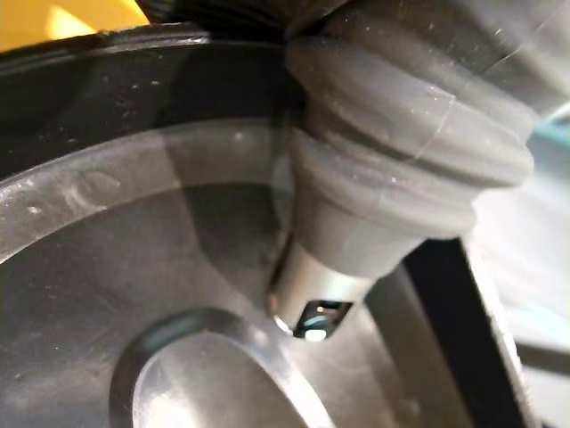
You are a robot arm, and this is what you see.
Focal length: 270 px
When the spot at (30, 95) and the spot at (104, 259) are compared by camera distance, the farther is the spot at (104, 259).
The spot at (35, 291) lies at a distance from the spot at (26, 302) of about 4 millimetres.
The scene depth at the spot at (117, 81) is 75 millimetres.
In camera coordinates, the spot at (26, 302) has a depth of 86 millimetres.
Between the spot at (546, 44) and the spot at (35, 291), the one lying at greater depth is the spot at (35, 291).
The estimated depth of the spot at (28, 123) from the camera is 80 millimetres.
Measured point to point, the spot at (28, 123) and the spot at (117, 81) are 33 millimetres apart.
